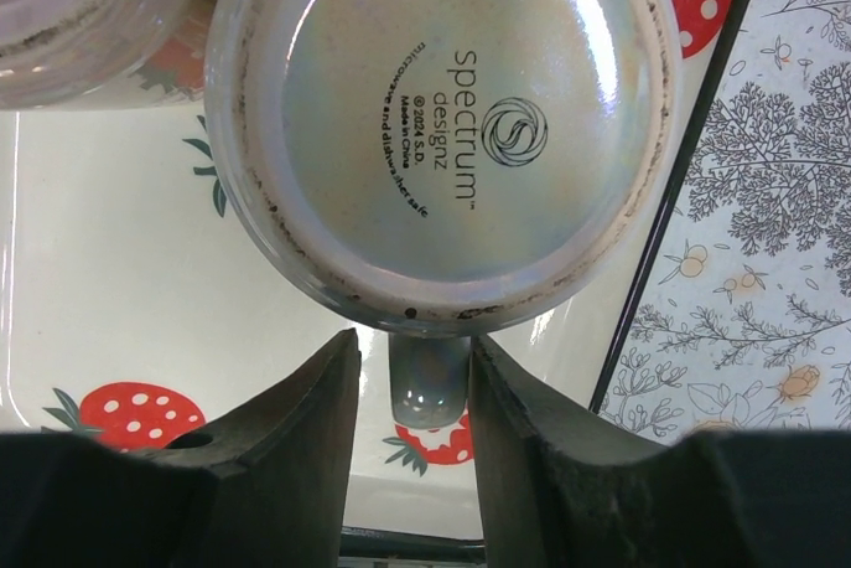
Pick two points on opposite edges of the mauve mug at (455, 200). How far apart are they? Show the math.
True size ≈ 7.4 cm
Edge pixels: (231, 200), (644, 200)
Size in pixels = 644 − 231 = 413 px
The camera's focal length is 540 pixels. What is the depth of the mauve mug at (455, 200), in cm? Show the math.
Depth = focal length × true size ÷ size in pixels = 540 × 7.4 ÷ 413 = 9.7 cm
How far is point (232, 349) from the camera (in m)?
0.223
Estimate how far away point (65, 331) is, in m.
0.212
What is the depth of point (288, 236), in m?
0.094
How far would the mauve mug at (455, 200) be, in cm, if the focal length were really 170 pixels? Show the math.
Depth = focal length × true size ÷ size in pixels = 170 × 7.4 ÷ 413 = 3.0 cm
